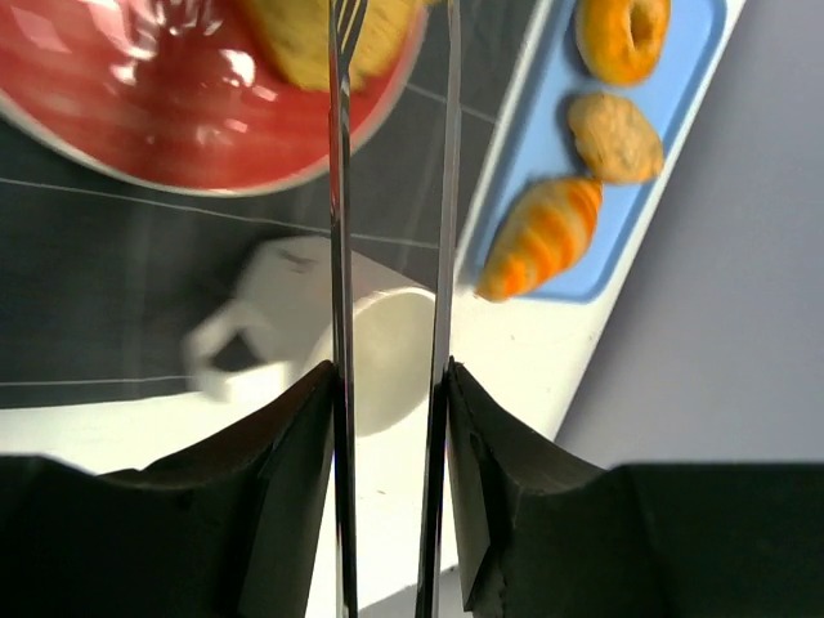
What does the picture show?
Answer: A gripper with two long thin metal fingers is held above a white mug, a red plate with something yellow on it, and a blue tray holding bread-like items.
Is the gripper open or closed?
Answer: The gripper is open, with a gap between its fingers.
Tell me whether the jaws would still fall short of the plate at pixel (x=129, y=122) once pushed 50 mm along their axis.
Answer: Yep.
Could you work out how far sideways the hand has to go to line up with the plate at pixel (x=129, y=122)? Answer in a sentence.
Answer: The left-right offset of the plate at pixel (x=129, y=122) with respect to the end effector is 115 mm left.
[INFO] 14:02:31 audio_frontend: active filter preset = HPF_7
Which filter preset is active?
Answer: HPF_7
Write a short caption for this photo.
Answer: A robot's-eye view of a mug, a red plate and a blue tray of toy-like baked goods.
